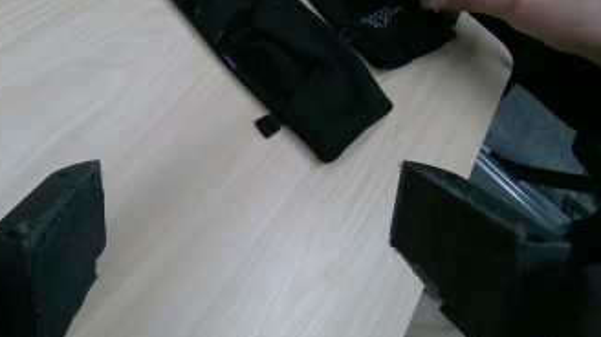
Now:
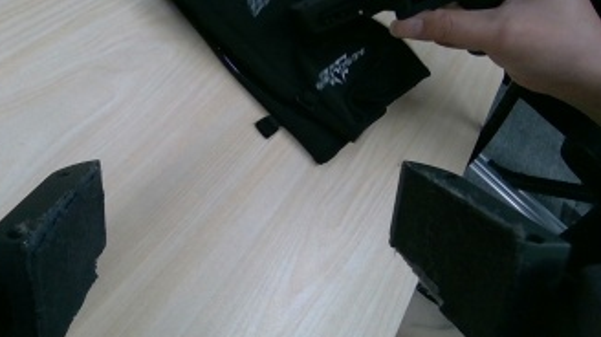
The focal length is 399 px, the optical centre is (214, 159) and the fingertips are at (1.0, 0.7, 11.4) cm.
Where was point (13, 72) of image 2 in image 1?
out of view
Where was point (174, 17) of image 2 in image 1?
[169, 9]
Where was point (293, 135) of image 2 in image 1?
[295, 133]
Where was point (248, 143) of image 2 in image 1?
[247, 143]
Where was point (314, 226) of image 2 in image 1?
[316, 229]
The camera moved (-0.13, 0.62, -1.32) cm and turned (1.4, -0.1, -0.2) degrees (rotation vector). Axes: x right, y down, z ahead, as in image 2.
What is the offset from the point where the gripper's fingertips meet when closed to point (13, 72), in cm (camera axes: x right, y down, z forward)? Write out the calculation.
Same point in image 1: out of view, so can't triangulate
Depth by eye ≈ 23.5 cm
Right of the camera = (x - centre x) * depth / focal length = (13 - 214) * 23.5 / 399 = -11.8 cm
Down from the camera = (y - centre y) * depth / focal length = (72 - 159) * 23.5 / 399 = -5.1 cm
Offset = (right, down, depth) - fingertips = (-11.8, -5.1, 23.5) - (1.0, 0.7, 11.4) = (-12.8, -5.8, 12.1) cm
Is that point where the fingertips would close? no
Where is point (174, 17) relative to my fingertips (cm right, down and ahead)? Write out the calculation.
Same point in image 1: (169, 9)
Lens distortion: small
Corrected for the turn = (169, 9) rotated by (-1.4, 0.1, 0.2) degrees = (171, 20)
Parallax in x = 171 - 174 = -3 px, too small to triangulate
Depth by eye ≈ 29.2 cm
Right of the camera = (x - centre x) * depth / focal length = (174 - 214) * 29.2 / 399 = -2.9 cm
Down from the camera = (y - centre y) * depth / focal length = (17 - 159) * 29.2 / 399 = -10.4 cm
Offset = (right, down, depth) - fingertips = (-2.9, -10.4, 29.2) - (1.0, 0.7, 11.4) = (-3.9, -11.1, 17.8) cm
Is that point where the fingertips would close? no
